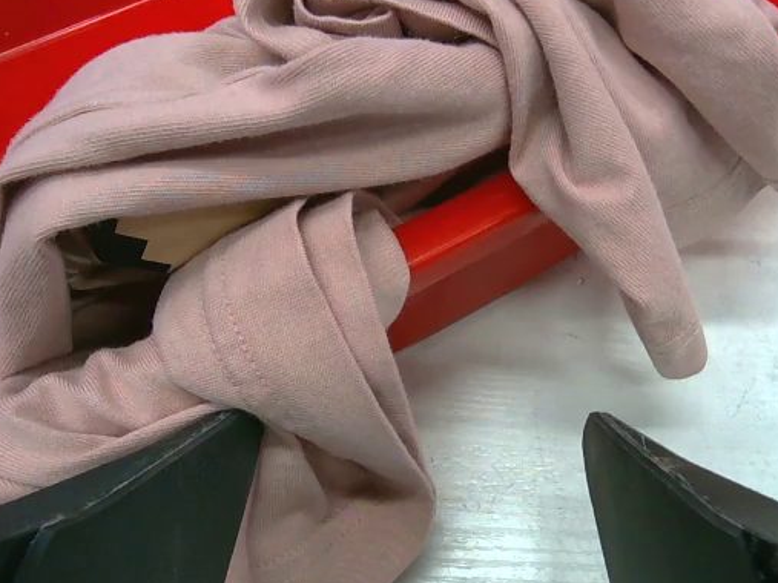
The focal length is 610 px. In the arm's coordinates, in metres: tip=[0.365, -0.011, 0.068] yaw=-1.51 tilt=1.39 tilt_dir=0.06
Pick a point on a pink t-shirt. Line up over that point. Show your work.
Pink t-shirt: at (413, 117)
Where the gripper would land: (418, 423)
Offset right in the picture ≈ 0.001 m
Offset up in the picture ≈ 0.051 m
Picture right, in the arm's axes = (cos(yaw), sin(yaw)) = (cos(-1.51), sin(-1.51)) = (0.061, -0.998)
Picture up, in the arm's axes = (-sin(yaw), cos(yaw)) = (0.998, 0.061)
Move = offset right * picture right + offset up * picture up = 0.001 * (0.061, -0.998) + 0.051 * (0.998, 0.061) = (0.051, 0.002) m
Target = tip + move = (0.365, -0.011) + (0.051, 0.002) = (0.416, -0.009) m
Length of the move = sqrt(0.051^2 + 0.002^2) = 0.051 m
Lined up before the move (within 0.02 m)? 0.051 >= 0.02, so no
